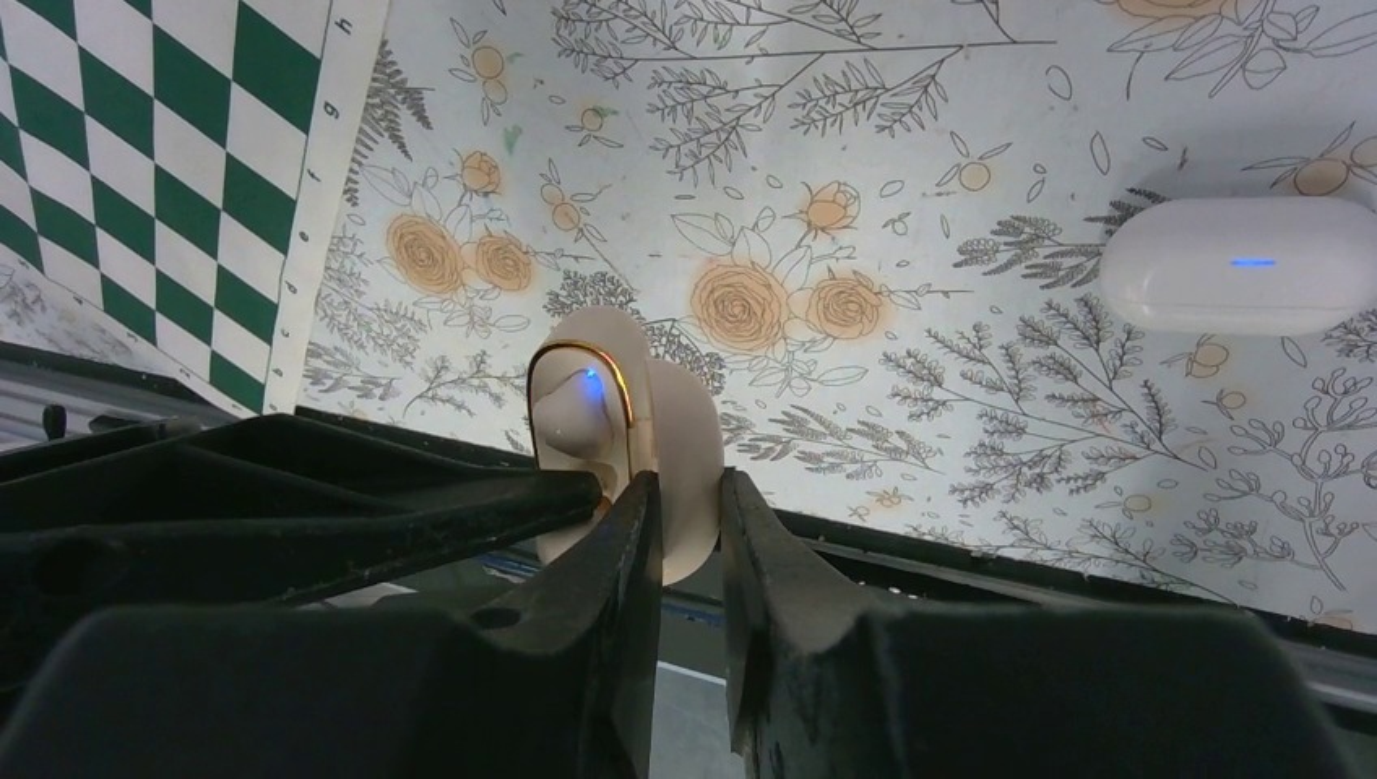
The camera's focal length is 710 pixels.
Q1. How wide is the earbud located at [570, 426] from the gripper's point of view, in centimetres?
A1. 1.6 centimetres

Q2. Report the depth value at the charging case located at [1246, 266]. Measure in centimetres.
A2. 18.9 centimetres

Q3. Tell me the distance from the viewpoint to the earbud located at [570, 426]. Measure in centimetres.
A3. 14.4 centimetres

